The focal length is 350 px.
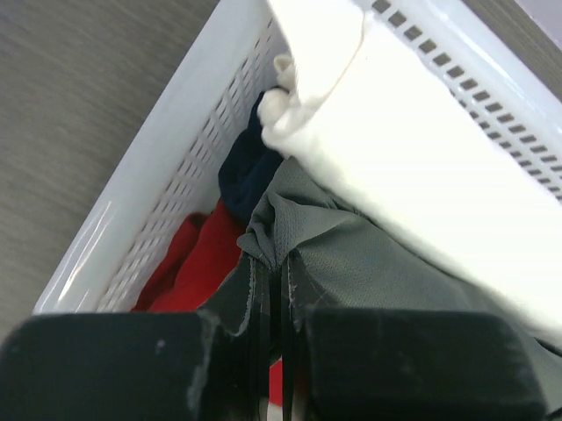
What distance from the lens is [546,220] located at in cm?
19.0

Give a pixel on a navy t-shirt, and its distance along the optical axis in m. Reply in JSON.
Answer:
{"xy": [241, 171], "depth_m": 0.196}

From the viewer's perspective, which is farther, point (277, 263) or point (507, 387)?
point (277, 263)

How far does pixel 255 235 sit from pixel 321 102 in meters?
0.06

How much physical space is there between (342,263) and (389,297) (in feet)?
0.11

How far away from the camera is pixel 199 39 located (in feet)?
0.45

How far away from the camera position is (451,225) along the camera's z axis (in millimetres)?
177

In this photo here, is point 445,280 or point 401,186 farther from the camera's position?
point 445,280

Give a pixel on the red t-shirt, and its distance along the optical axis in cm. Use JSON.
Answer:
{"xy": [189, 262], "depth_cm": 18.5}

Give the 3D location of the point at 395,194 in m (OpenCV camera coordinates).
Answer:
(0.054, -0.009, 0.163)

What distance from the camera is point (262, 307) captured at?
0.09 meters

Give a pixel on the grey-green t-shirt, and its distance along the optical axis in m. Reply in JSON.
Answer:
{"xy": [378, 271], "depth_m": 0.165}

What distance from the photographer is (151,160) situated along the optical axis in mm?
136

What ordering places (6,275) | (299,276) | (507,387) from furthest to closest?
(6,275) → (299,276) → (507,387)

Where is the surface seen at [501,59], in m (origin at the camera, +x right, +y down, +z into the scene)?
(0.116, -0.081, 0.180)

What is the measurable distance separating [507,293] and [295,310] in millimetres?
187

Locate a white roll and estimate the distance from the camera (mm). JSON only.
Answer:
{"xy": [422, 167], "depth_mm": 162}

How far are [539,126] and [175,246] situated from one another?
0.23 metres

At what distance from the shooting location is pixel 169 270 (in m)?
0.20

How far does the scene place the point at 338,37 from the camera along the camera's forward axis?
14.2cm

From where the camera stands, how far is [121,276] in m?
0.16
